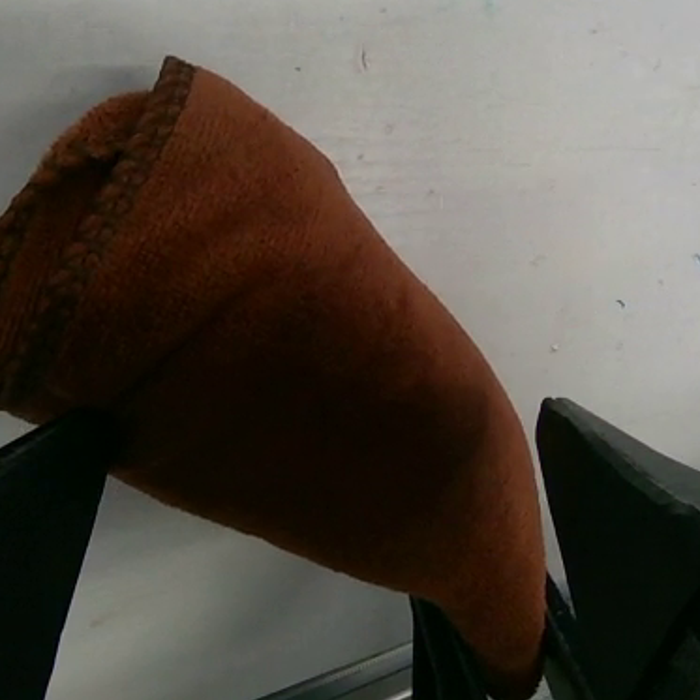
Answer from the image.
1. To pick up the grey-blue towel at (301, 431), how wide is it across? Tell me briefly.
I can't tell, because I don't see any grey-blue towel.
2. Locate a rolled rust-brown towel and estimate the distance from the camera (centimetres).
(261, 398), 13.0 cm
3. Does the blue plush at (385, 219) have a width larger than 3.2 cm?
I don't see the blue plush anywhere in the frame.
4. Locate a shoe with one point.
I can't see the shoe here.
